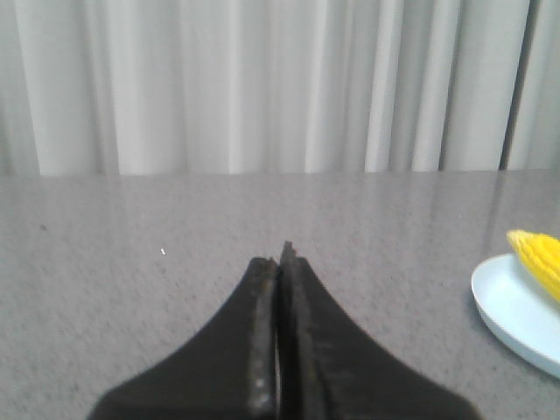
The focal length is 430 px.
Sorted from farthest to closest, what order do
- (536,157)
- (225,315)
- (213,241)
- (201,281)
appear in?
(536,157) > (213,241) > (201,281) > (225,315)

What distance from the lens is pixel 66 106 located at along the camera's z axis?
0.70m

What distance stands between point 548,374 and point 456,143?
0.54 m

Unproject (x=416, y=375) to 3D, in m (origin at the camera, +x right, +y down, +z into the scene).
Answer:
(0.021, 0.028, 0.067)

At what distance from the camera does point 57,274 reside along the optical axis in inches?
16.77

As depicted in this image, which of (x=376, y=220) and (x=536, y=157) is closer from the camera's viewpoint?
(x=376, y=220)

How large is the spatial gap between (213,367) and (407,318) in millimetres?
330

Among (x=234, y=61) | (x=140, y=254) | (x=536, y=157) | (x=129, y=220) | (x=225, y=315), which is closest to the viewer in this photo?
(x=225, y=315)

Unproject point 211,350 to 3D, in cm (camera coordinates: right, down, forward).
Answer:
(-1.2, 2.7, 7.2)

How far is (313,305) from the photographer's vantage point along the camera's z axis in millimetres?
90

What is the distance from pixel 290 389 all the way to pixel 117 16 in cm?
68.3

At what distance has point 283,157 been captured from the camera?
2.496ft

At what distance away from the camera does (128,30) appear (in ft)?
2.14

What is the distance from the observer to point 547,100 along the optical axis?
0.77 m

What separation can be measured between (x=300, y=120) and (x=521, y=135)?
0.40 meters

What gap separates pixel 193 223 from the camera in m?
0.54

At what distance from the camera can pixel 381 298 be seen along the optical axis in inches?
15.39

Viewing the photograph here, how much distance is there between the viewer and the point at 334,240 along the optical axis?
504 millimetres

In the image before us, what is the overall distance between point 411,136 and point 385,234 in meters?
0.31

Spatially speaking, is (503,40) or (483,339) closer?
(483,339)

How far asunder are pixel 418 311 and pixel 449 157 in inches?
19.43

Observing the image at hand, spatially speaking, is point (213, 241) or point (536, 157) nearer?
point (213, 241)

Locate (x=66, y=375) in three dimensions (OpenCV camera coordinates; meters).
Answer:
(-0.149, 0.129, 0.301)
